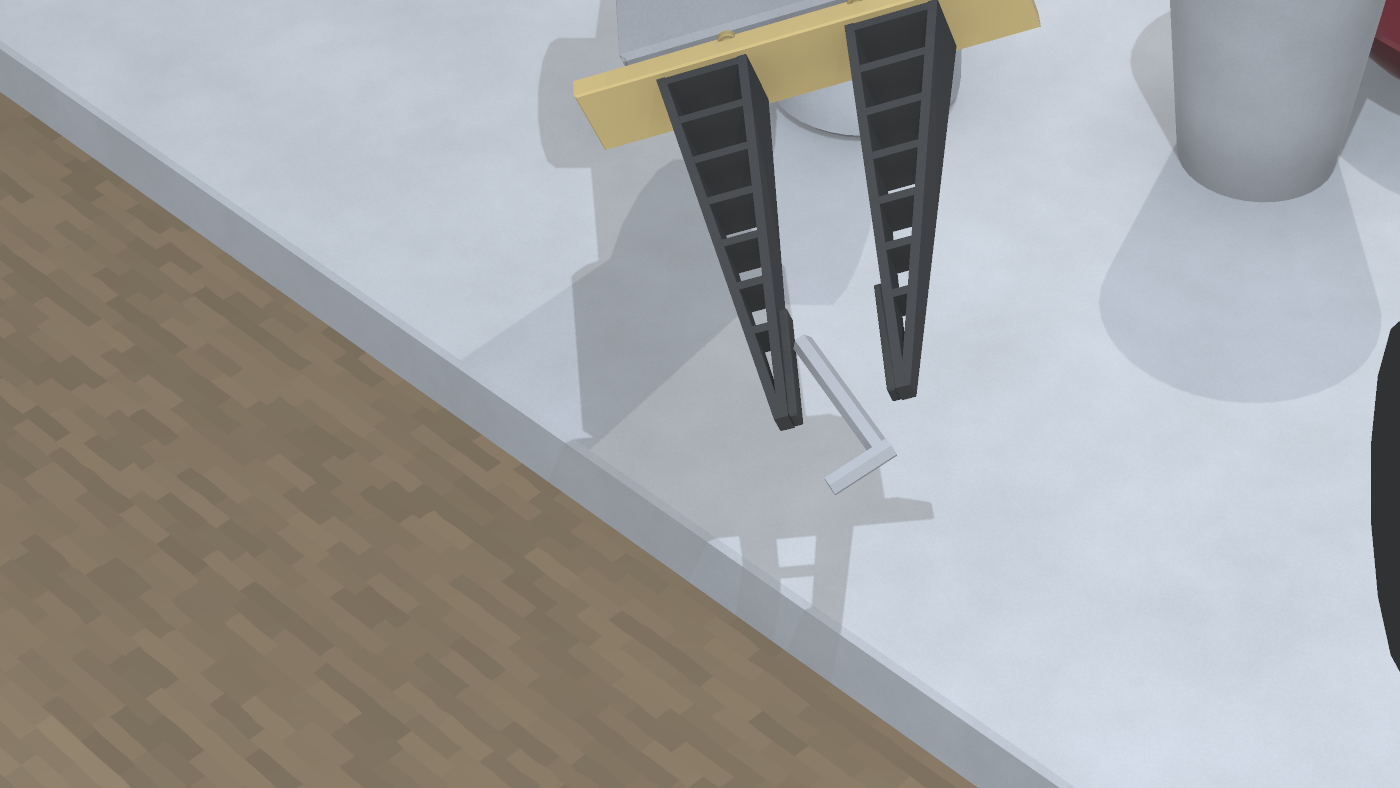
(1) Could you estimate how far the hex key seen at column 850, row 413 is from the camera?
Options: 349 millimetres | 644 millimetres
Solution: 644 millimetres
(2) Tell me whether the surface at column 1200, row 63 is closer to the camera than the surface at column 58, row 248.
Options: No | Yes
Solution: Yes
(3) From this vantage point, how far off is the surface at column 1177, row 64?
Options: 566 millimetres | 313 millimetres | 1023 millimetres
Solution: 1023 millimetres
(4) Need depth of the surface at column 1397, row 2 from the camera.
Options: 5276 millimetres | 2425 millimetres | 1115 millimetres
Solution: 1115 millimetres
